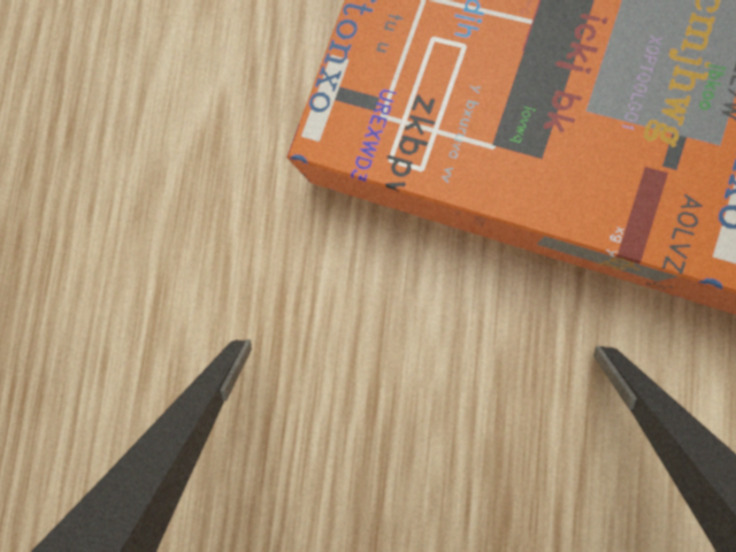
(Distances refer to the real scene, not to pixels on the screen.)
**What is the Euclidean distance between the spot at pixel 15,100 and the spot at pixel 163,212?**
8.4 centimeters

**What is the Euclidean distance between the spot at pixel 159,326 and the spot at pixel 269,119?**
8.7 centimeters

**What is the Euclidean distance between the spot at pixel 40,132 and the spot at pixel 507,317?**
19.6 centimeters

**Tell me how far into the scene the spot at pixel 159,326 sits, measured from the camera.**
17.5 centimeters

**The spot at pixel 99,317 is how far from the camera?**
17.9 centimeters

